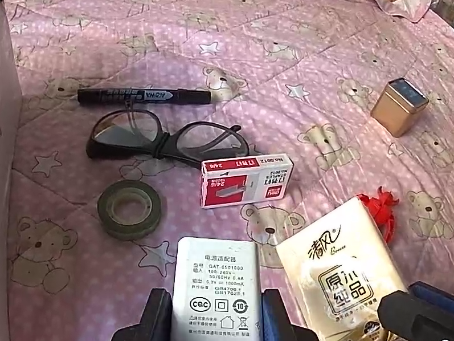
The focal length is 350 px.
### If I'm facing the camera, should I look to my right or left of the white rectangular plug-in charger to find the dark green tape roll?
right

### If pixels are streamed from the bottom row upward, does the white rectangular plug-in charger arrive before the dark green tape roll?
yes

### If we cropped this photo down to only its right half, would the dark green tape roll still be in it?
no

